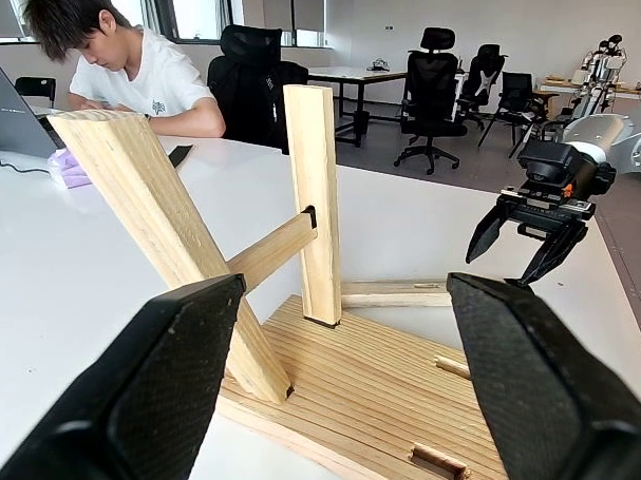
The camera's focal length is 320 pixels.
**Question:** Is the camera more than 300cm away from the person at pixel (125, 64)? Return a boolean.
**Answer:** False

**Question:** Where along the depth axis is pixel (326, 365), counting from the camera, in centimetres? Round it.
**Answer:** 27cm

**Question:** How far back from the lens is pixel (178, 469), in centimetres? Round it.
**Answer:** 6cm

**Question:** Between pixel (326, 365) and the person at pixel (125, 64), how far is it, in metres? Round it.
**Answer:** 1.19m

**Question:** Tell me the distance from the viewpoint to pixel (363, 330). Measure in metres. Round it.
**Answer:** 0.31m

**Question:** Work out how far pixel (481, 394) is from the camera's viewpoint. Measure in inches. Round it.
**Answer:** 3in

